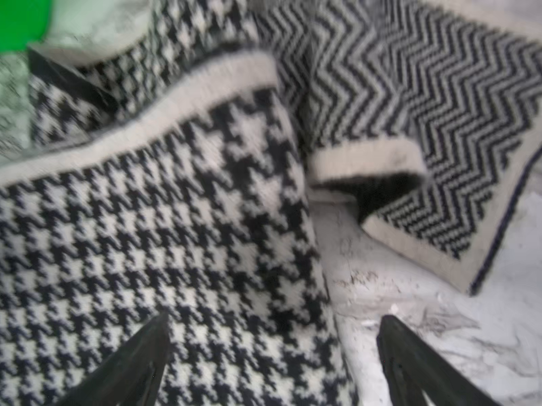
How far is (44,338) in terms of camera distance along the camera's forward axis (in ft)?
0.59

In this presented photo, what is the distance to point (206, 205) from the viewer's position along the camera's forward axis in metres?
0.13

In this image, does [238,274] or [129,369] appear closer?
[129,369]

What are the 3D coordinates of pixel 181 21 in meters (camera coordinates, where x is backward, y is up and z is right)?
(-0.171, 0.129, -0.069)

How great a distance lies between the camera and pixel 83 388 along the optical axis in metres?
0.06

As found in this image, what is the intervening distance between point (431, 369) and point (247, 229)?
89 mm

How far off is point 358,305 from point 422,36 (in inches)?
8.77

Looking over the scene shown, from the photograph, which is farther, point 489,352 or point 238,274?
point 489,352

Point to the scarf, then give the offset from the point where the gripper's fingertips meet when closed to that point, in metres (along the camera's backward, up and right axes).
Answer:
(117,246), offset (-0.071, 0.020, -0.113)

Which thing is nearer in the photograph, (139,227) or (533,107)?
(139,227)

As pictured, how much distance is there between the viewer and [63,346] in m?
0.18

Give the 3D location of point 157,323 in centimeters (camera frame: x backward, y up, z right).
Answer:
(-9.0, -4.5, -4.6)

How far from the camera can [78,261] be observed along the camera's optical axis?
0.570 ft

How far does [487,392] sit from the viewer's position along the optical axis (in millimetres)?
169

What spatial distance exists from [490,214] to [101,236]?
299 millimetres

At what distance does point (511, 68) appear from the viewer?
188 millimetres

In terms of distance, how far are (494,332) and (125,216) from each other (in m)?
0.28

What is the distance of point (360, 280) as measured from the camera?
0.19 m
